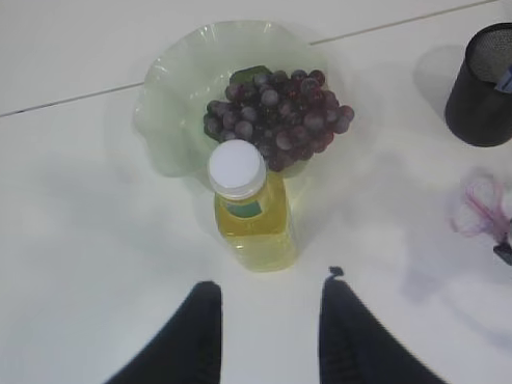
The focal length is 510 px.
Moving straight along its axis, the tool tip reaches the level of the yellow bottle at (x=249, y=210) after 26.0 cm.
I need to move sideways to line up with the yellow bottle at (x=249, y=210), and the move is 1.3 cm to the left.
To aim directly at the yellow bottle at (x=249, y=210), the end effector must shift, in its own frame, down.
